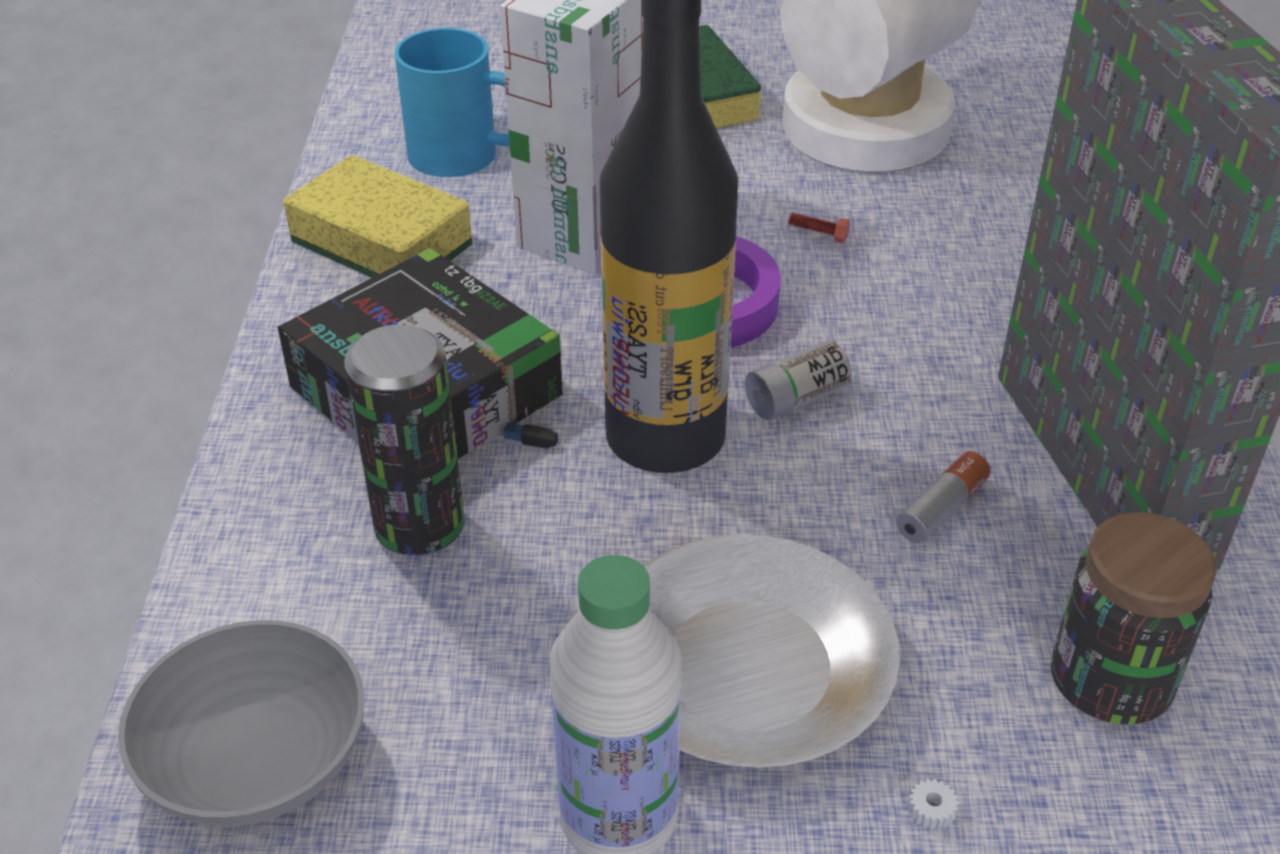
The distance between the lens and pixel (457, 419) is 896 mm.
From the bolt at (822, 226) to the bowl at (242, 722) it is 552 mm.
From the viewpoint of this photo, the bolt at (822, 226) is 1084 mm away.
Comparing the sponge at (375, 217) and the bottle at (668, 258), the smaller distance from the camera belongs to the bottle.
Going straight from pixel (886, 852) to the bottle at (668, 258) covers 324 mm.
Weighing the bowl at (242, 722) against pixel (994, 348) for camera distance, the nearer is the bowl at (242, 722).
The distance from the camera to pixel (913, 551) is 859 mm.
